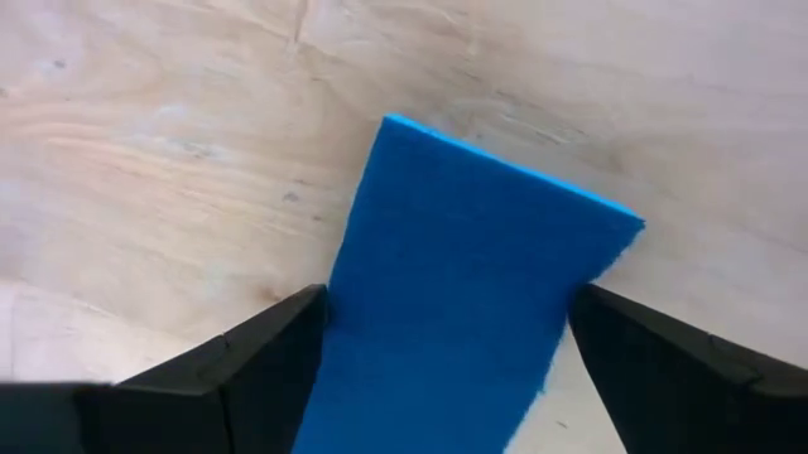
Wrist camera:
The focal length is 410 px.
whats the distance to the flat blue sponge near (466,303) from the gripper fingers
~0.6 centimetres
